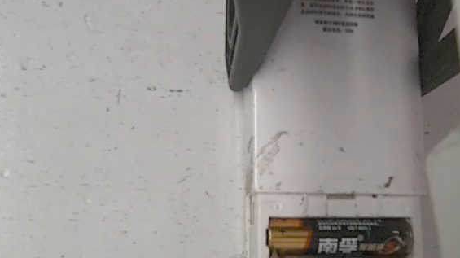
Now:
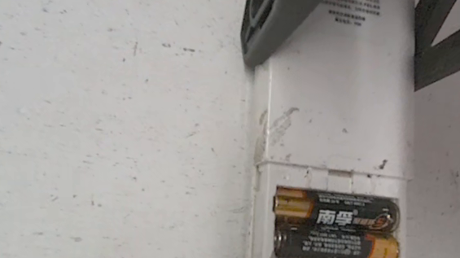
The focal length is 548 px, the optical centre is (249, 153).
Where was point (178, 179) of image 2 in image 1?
[171, 228]
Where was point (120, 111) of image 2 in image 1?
[106, 163]
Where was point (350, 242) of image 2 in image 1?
out of view
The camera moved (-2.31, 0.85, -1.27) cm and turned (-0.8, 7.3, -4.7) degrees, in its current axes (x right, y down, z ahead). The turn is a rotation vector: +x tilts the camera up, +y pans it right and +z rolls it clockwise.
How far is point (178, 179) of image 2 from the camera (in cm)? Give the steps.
Same point in image 1: (171, 228)
Lens distortion: small
With the camera's turn undone = (171, 228) rotated by (0.8, -7.3, 4.7) degrees = (93, 212)
Shift in x = 93 - 178 = -85 px
Pixels from centre = 93 - 249 = -156 px
Depth = (focal length * move right - pixels from centre * move ahead) / shift = (548 * (-2.31) - (-156) * (-1.27)) / (-85) = (-1265.88 - 198.12) / (-85) = -1464 / (-85) = 17.2 cm
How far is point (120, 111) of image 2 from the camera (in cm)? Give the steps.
Same point in image 1: (106, 163)
Lens distortion: small
With the camera's turn undone = (106, 163) rotated by (0.8, -7.3, 4.7) degrees = (28, 140)
Shift in x = 28 - 120 = -92 px
Pixels from centre = 28 - 249 = -221 px
Depth = (focal length * move right - pixels from centre * move ahead) / shift = (548 * (-2.31) - (-221) * (-1.27)) / (-92) = (-1265.88 - 280.67) / (-92) = -1546.55 / (-92) = 16.8 cm
